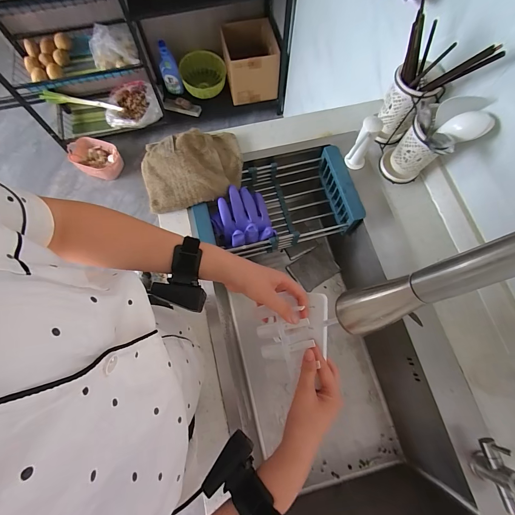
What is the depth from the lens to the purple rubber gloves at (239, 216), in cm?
61.1
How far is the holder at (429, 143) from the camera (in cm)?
53.9
